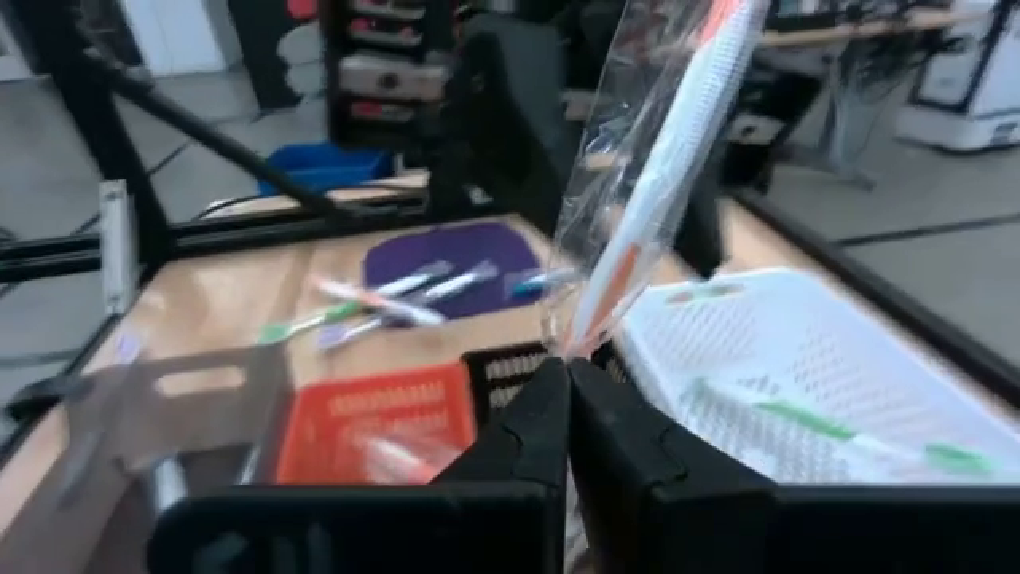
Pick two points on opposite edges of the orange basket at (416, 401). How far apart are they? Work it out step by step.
Actual size ≈ 11.4 cm
Opposite edges: (285, 441), (472, 413)
Apparent size = √((472 − 285)² + (441 − 413)²) = 189 px
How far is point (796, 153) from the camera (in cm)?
291.9
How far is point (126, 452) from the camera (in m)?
0.353
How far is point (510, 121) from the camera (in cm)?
15.4
